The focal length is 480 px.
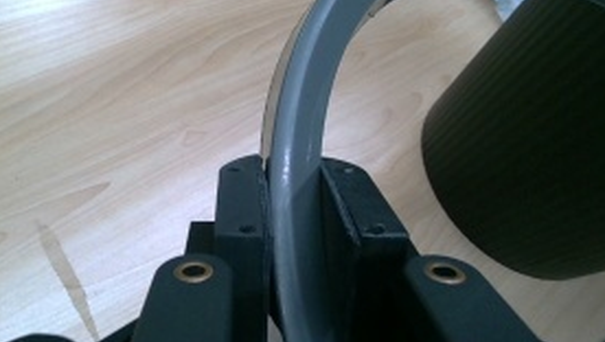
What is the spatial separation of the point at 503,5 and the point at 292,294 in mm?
566

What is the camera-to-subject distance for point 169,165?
1.120ft

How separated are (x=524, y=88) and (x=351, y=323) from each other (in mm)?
297

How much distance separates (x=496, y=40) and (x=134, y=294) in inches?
12.33

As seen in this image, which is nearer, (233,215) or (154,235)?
(233,215)

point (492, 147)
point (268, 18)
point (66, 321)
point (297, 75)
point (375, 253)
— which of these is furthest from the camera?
point (268, 18)

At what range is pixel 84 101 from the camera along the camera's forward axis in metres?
0.341

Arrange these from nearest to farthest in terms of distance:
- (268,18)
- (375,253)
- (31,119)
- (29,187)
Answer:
(375,253)
(29,187)
(31,119)
(268,18)

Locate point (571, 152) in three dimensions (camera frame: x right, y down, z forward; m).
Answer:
(0.164, -0.011, 0.312)

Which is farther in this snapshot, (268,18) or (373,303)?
(268,18)

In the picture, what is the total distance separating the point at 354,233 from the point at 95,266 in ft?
0.856

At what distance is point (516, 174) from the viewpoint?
1.147 ft

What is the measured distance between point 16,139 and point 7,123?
1.4 cm

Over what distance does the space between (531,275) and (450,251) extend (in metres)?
0.071

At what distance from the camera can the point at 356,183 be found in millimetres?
92

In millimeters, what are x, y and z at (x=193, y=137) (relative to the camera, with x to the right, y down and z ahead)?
(-84, -26, 360)

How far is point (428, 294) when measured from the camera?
0.221 ft

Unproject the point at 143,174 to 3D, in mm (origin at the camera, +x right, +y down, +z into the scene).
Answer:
(-114, 2, 331)

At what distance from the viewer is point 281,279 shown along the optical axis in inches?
3.35

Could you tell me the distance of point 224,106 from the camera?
38.2 centimetres

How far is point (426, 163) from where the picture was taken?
42.5 centimetres

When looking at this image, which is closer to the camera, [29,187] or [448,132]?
[29,187]

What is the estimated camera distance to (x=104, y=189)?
315 mm
